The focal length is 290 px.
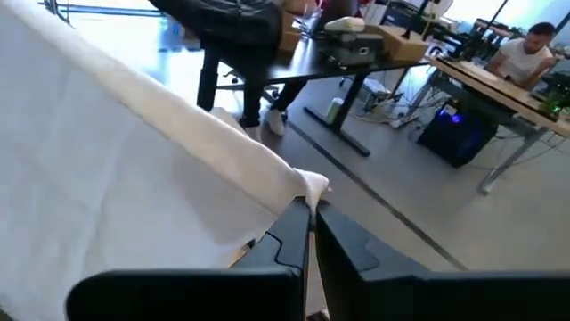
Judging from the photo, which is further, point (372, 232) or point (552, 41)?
point (552, 41)

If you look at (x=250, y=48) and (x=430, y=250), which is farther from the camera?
(x=430, y=250)

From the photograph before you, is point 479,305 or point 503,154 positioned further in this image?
point 503,154

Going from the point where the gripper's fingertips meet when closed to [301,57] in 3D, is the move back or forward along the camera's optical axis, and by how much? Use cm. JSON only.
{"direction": "forward", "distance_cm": 118.5}

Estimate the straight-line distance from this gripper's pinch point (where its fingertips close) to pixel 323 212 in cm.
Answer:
2.0

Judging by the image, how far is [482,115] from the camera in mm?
2579

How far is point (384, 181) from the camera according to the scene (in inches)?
91.02

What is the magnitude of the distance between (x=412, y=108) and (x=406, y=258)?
3.516m

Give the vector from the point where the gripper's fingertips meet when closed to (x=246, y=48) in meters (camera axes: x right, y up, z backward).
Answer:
(-0.166, 0.473, -1.050)

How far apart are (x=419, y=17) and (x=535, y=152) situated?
2.433 m

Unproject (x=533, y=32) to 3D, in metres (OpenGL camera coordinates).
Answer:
(2.108, 1.094, -2.425)

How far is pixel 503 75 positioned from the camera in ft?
8.546

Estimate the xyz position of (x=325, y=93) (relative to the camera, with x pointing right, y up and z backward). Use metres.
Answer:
(0.459, 0.769, -3.246)

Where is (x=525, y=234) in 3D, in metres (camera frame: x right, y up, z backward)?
(1.971, -0.594, -2.339)

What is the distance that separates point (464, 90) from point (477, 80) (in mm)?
377

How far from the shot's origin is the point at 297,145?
232.4cm

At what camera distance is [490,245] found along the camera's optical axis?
2.104 m

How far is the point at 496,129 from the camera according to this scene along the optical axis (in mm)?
2562

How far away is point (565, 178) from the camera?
3362 millimetres

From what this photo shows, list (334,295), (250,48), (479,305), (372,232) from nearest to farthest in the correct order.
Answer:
(479,305) < (334,295) < (250,48) < (372,232)

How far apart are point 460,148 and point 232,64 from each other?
255.9cm

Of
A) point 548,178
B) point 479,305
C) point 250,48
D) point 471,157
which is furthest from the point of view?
point 548,178

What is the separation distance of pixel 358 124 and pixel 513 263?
1.678 meters

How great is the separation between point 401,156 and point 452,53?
1.079 m

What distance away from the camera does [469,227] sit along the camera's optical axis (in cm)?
218.4

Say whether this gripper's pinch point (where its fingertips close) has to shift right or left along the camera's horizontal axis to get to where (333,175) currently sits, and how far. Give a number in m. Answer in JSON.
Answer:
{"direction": "right", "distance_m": 0.357}

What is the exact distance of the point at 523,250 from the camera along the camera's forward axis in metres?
2.179
